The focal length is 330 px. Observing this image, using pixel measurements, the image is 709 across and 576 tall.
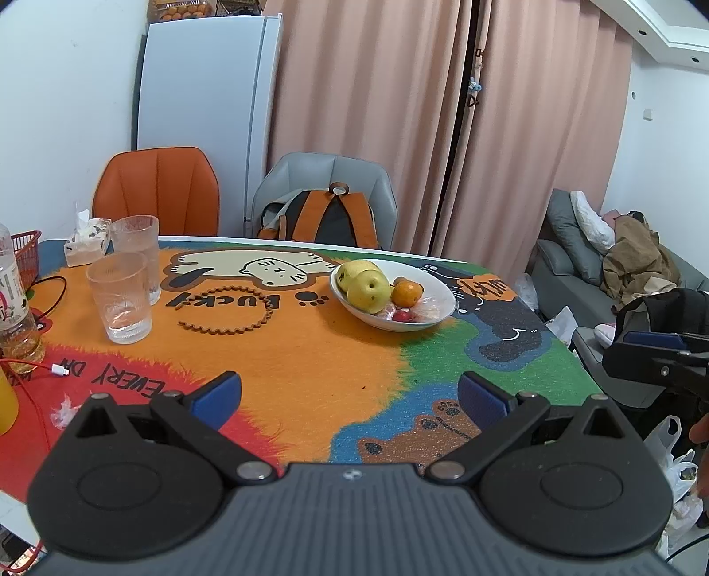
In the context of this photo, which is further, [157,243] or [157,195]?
[157,195]

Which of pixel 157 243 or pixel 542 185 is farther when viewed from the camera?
pixel 542 185

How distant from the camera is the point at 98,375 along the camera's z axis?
30.1 centimetres

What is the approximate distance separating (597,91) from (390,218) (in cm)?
212.3

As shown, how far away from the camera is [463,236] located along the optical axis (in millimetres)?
1946

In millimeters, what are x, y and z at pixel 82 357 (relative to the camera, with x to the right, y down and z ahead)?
(-350, 80, 316)

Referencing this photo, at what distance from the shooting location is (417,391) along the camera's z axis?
0.387 meters

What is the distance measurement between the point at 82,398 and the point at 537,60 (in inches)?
95.33

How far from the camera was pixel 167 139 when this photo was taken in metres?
1.035

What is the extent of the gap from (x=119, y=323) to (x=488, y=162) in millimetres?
1946

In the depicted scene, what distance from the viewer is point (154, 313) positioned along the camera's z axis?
1.407ft

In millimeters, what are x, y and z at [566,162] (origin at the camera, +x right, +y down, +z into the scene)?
(1520, -940, 1828)

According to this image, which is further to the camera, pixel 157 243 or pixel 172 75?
pixel 172 75

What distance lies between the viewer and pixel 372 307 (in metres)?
0.447

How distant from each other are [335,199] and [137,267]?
2.405 feet

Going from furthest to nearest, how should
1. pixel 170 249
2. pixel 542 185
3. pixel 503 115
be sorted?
pixel 542 185 → pixel 503 115 → pixel 170 249

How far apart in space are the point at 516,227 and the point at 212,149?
1.878 metres

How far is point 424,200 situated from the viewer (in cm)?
181.0

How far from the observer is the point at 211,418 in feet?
0.345

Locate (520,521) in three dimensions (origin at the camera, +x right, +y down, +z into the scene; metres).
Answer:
(0.029, 0.039, 0.041)

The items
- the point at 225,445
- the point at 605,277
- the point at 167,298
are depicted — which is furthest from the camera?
the point at 605,277

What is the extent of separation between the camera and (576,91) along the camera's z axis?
153.6 cm

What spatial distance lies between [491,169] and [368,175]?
1.088 m
